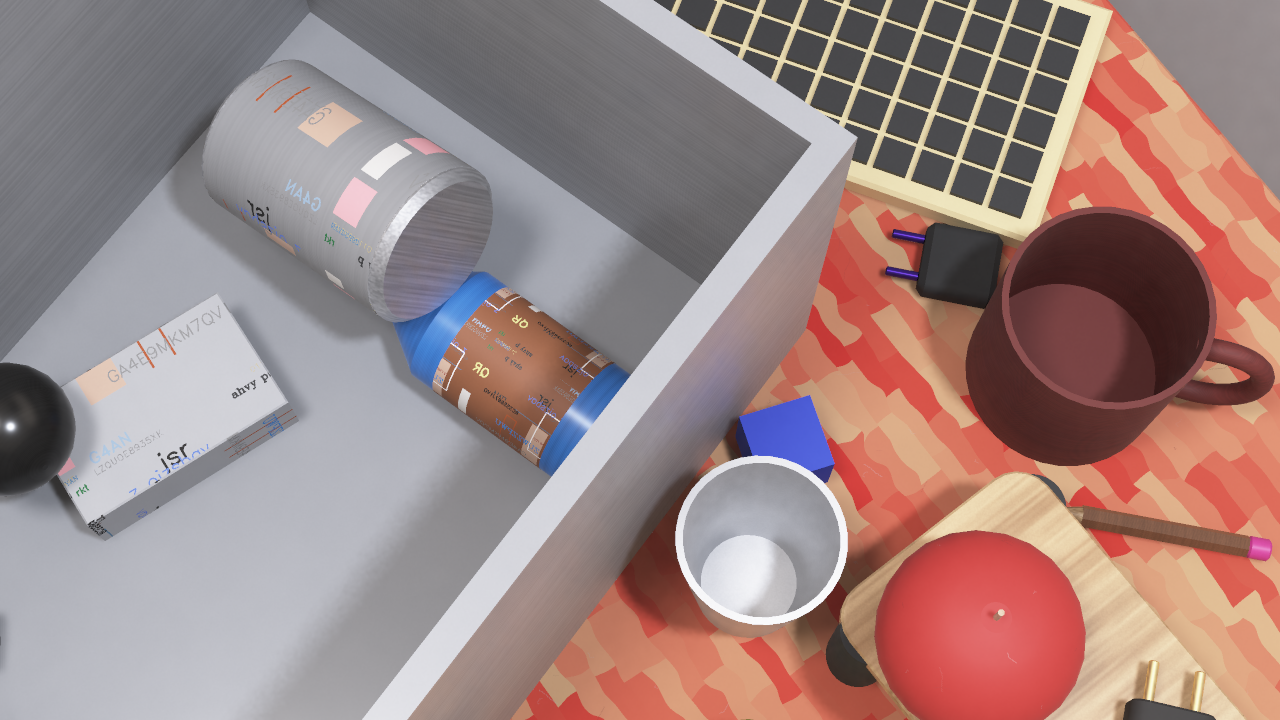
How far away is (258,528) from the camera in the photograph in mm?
891

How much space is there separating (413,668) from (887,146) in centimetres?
39.4

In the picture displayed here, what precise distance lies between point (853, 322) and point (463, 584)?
21.8 cm

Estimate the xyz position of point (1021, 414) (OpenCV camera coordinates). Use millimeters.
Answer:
(166, 24, 865)

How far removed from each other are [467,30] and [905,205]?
22.8 centimetres

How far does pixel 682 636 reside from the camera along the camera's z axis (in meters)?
0.881

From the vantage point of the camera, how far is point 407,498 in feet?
2.939

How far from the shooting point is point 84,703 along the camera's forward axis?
2.845 feet

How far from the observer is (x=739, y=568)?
0.886 m

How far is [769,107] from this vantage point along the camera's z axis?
71.8 cm

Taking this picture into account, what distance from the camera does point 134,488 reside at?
0.864m

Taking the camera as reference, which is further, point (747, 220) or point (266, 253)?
point (266, 253)

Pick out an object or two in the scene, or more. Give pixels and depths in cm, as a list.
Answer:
- mug [1099,338]: 92.0 cm
- box [167,416]: 87.4 cm

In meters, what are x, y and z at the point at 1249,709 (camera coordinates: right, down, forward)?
(0.268, 0.154, 0.872)

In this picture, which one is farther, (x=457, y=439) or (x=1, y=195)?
(x=457, y=439)

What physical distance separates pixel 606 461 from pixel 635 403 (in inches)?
0.90

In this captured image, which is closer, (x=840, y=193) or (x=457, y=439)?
(x=840, y=193)

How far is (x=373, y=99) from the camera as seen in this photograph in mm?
955
